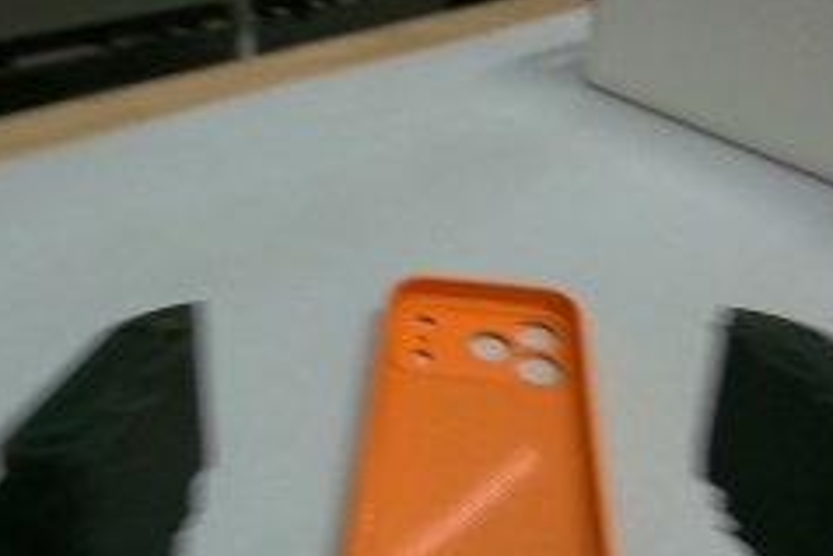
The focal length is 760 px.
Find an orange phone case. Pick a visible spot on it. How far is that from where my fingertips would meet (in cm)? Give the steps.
Where the fingertips would meet: at (453, 383), depth ≈ 11.4 cm
Orange phone case: at (481, 459), depth ≈ 24.8 cm
Ahead = object depth − fingertip depth = 24.8 − 11.4 = 13.4 cm
Right of the fingertips ≈ 2.0 cm
Down from the fingertips ≈ 3.4 cm
Distance = √(ahead² + right² + down²) = √(13.4² + 2.0² + 3.4²) = 14.0 cm
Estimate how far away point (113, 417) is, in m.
0.071
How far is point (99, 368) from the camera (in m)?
0.079
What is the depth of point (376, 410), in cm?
25.8
